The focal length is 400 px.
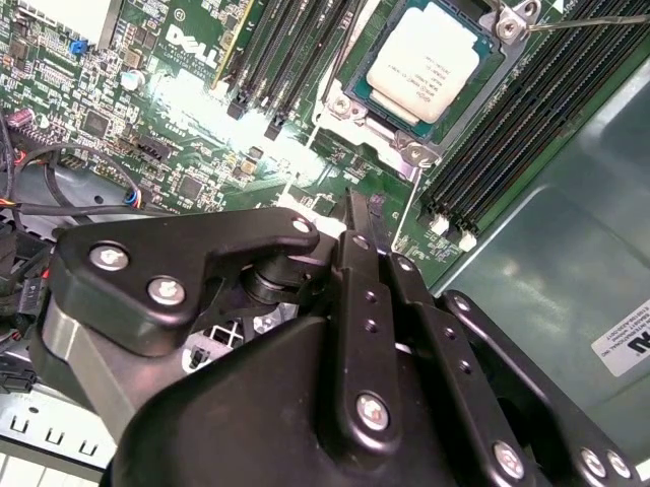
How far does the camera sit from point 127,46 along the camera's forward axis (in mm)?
196

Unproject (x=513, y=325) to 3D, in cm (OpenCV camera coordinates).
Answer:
(9.1, 4.0, 19.1)

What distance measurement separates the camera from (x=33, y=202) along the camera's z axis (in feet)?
0.758

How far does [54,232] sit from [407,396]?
0.267 metres

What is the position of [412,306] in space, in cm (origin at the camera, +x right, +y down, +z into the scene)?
(2.3, 1.7, 10.2)

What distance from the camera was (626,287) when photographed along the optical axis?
150 mm

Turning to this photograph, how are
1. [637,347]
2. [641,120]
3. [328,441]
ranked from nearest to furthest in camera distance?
1. [328,441]
2. [637,347]
3. [641,120]

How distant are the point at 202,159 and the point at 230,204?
3.0 centimetres

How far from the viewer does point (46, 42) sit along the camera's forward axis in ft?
0.641

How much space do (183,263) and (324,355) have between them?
1.29 inches

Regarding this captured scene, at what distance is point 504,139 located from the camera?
0.212 metres

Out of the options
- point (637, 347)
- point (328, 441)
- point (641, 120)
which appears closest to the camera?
point (328, 441)

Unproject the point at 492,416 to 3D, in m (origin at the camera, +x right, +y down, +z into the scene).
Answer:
(0.031, 0.032, 0.073)

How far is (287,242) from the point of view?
0.106 meters

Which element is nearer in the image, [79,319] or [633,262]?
[79,319]

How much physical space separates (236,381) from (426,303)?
5.6 cm

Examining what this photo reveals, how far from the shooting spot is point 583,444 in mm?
83

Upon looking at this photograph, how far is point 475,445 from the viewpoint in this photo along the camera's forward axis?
0.065 metres

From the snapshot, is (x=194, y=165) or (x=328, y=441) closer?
(x=328, y=441)

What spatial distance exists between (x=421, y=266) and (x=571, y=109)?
11.8 centimetres

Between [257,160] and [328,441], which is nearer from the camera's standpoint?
[328,441]

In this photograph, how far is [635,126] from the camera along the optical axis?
18.5cm
